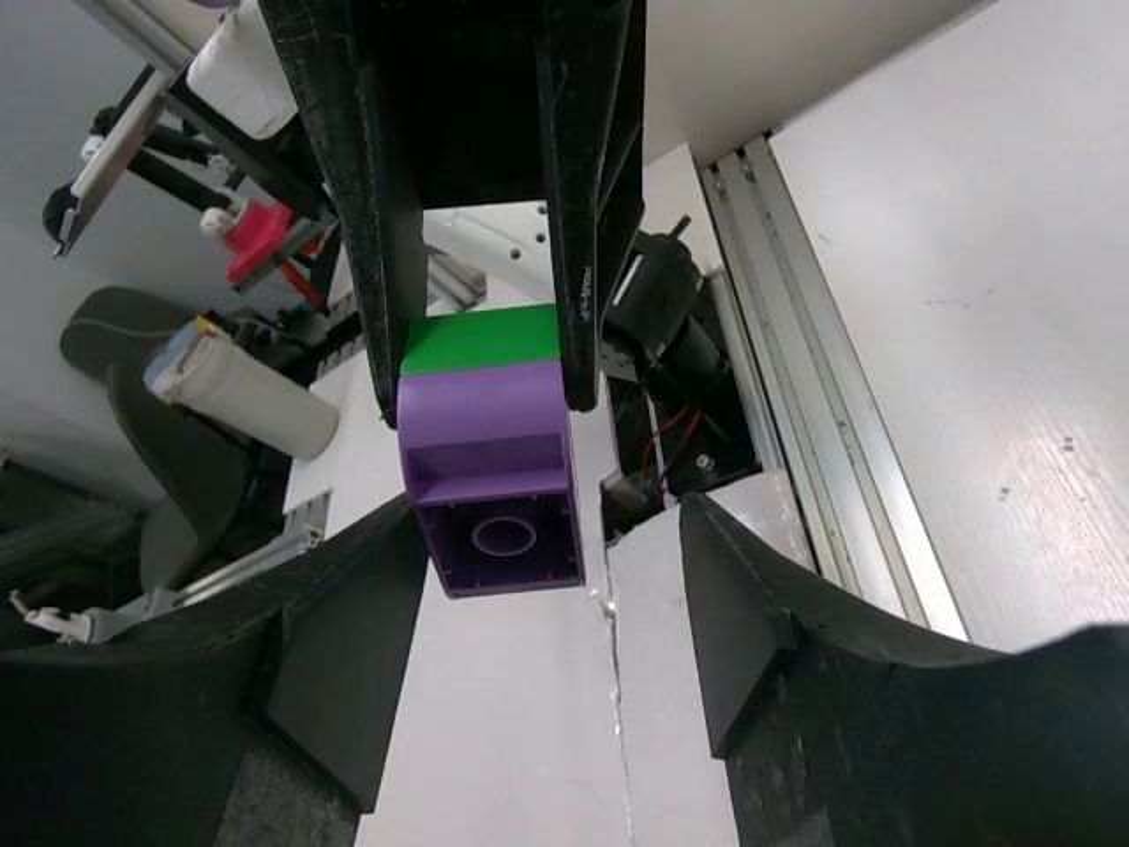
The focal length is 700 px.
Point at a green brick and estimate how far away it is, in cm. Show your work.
Location: (500, 336)
Opposite edges: (407, 347), (556, 331)
Size in the image = sqrt((556 - 407)^2 + (347 - 331)^2) = 150 px
Real size ≈ 3.0 cm
Depth = focal length * real size / size in the image = 700 * 3.0 / 150 = 14.0 cm
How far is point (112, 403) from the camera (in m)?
1.612
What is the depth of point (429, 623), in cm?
60.4
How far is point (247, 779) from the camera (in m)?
0.069
